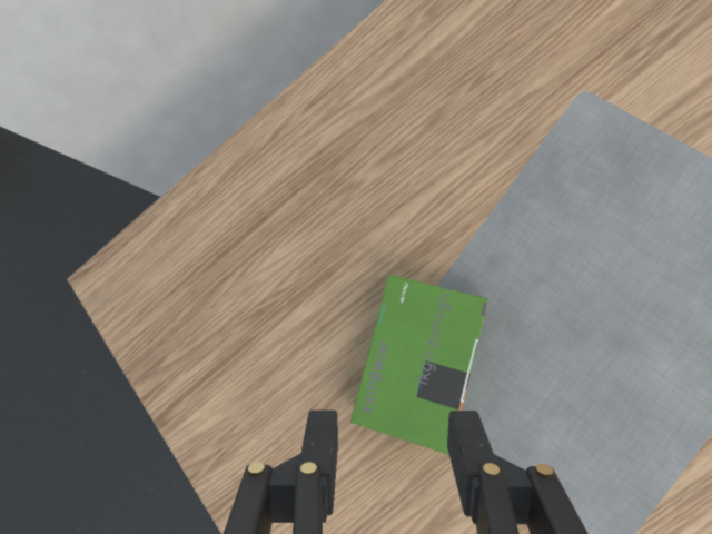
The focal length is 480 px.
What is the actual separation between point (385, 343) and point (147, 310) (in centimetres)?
22.4

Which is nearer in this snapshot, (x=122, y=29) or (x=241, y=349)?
(x=241, y=349)

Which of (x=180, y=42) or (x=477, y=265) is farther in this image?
(x=180, y=42)

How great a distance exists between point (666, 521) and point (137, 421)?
105.6 centimetres

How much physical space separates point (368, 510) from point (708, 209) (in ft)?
1.101

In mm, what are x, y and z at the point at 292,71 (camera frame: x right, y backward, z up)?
(-110, -829, 335)

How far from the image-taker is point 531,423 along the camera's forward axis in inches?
14.01

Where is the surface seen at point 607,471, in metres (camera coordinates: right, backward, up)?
(0.178, -0.342, -0.144)

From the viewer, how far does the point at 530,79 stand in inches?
15.25

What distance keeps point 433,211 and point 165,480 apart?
3.195 ft

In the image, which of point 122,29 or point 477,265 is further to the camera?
point 122,29

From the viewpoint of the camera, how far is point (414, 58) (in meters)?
0.410

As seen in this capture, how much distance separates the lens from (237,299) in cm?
41.7

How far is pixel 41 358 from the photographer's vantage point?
3.830ft

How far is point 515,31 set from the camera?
15.54 inches

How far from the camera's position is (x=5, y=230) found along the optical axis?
123.7 cm

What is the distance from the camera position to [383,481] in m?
0.373
